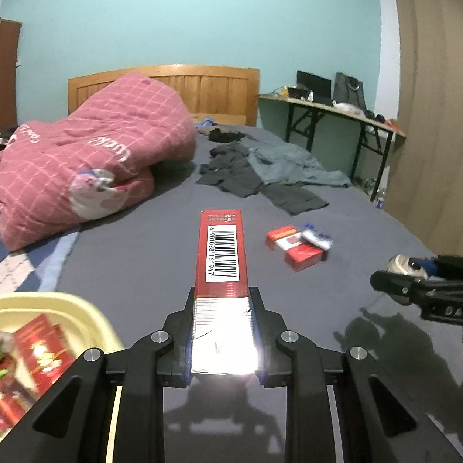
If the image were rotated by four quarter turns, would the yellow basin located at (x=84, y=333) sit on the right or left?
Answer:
left
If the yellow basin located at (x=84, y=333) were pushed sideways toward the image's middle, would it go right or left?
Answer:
right
